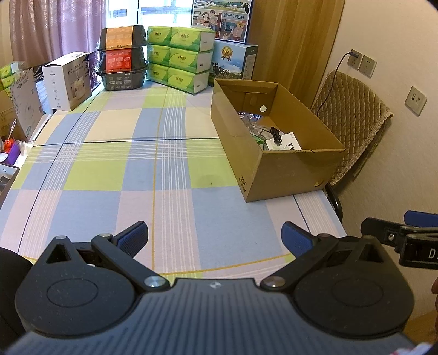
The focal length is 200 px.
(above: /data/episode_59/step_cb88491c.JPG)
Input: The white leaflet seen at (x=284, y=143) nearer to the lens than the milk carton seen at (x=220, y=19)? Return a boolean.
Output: true
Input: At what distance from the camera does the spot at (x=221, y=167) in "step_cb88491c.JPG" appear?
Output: 47.2 cm
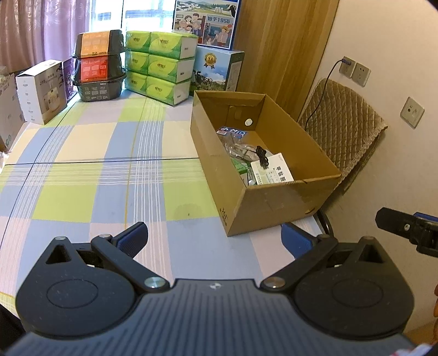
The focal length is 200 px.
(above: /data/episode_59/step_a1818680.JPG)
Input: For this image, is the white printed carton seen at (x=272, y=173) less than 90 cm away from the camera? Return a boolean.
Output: true
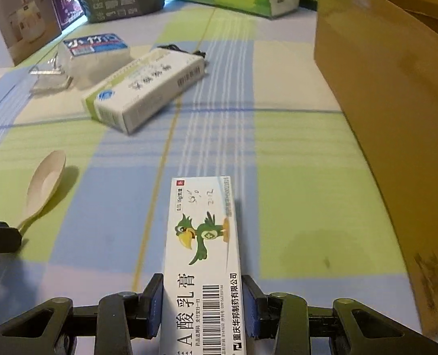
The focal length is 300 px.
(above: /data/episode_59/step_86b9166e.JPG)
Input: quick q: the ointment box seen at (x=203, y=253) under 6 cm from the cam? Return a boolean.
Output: false
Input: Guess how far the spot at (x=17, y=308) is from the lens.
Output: 15.8 cm
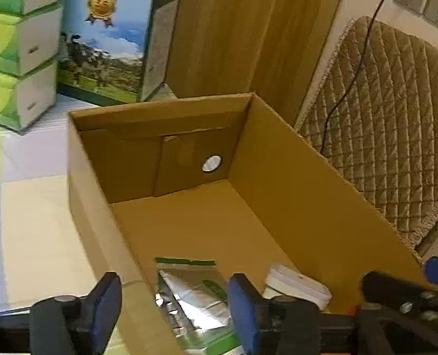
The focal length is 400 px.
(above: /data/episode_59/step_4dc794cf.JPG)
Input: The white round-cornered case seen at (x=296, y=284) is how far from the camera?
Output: 34.4 cm
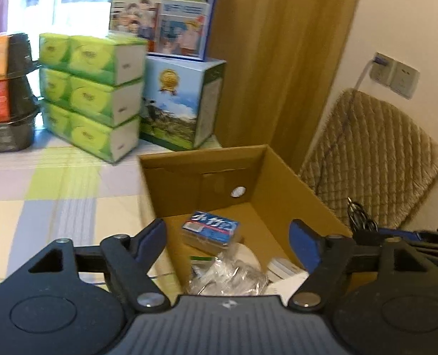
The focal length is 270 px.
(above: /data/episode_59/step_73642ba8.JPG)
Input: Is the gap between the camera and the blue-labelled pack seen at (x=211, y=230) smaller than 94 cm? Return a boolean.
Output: true
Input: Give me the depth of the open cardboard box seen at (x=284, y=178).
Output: 40.2 cm
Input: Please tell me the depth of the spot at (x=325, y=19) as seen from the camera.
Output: 67.6 cm
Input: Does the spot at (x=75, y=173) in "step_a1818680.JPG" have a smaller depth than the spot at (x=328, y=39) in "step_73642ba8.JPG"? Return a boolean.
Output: true
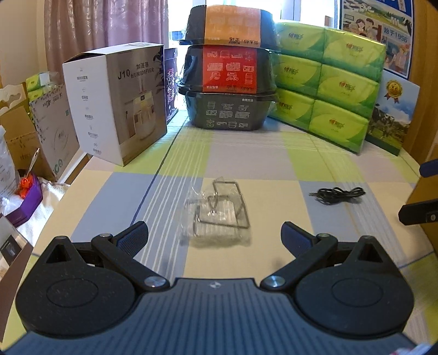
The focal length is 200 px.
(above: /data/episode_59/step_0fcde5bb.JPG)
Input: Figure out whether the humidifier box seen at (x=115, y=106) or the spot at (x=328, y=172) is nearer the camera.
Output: the humidifier box seen at (x=115, y=106)
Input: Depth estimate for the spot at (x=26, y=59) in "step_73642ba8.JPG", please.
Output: 39.8 cm
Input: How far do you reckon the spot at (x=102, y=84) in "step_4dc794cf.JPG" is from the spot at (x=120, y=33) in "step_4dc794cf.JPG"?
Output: 9.1 cm
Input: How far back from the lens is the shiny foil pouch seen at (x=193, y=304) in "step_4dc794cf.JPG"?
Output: 32.1 cm
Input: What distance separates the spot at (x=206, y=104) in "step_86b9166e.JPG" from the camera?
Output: 29.8 cm
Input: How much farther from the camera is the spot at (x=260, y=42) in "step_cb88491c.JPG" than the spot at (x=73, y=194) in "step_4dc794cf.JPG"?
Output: 39.4 cm
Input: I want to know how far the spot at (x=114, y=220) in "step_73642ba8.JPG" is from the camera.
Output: 41.5 cm
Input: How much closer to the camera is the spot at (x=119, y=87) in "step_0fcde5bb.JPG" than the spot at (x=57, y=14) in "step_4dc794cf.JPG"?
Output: 21.8 cm
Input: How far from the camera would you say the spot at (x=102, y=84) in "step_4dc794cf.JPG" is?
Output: 56.1 cm
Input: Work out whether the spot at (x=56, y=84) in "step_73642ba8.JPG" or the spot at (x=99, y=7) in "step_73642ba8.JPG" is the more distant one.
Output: the spot at (x=99, y=7) in "step_73642ba8.JPG"
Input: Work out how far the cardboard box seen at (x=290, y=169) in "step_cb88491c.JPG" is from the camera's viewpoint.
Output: 36.2 cm
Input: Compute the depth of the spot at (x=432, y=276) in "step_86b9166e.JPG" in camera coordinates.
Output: 13.5 cm
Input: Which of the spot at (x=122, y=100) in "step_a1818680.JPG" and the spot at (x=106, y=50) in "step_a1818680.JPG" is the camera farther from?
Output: the spot at (x=122, y=100) in "step_a1818680.JPG"
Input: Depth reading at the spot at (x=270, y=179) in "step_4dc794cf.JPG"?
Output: 44.8 cm
